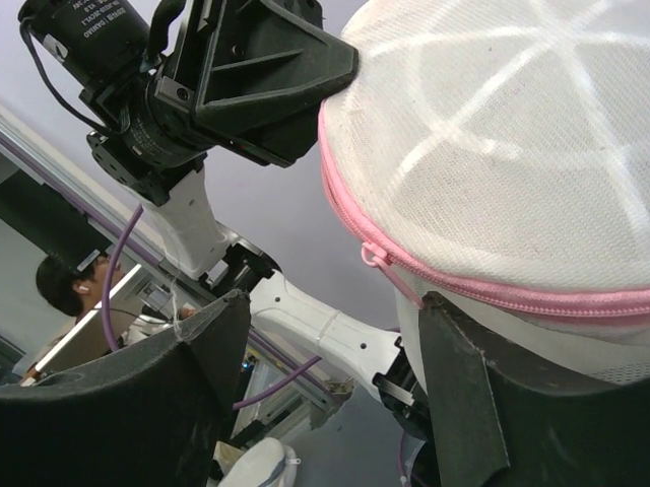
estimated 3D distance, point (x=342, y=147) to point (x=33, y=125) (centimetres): 69.9
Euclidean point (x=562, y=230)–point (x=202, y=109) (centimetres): 15.9
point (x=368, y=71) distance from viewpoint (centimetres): 16.0
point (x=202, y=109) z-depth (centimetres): 20.2
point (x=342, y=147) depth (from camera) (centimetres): 15.0
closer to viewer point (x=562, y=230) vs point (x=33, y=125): point (x=562, y=230)
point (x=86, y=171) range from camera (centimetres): 69.5
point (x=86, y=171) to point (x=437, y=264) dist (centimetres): 70.6
